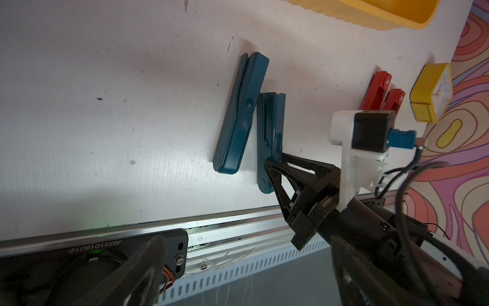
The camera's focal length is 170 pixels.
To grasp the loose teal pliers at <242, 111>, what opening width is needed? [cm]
That'd be about 3.4 cm.
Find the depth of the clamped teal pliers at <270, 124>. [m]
Around 0.230 m.
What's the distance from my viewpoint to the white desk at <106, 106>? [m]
Looks like 0.165 m.
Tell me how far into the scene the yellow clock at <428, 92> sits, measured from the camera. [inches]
Roughly 16.7 in.
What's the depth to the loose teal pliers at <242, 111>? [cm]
Around 20.1 cm.
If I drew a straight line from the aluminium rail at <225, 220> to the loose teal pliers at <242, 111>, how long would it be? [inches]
6.4 in or so.
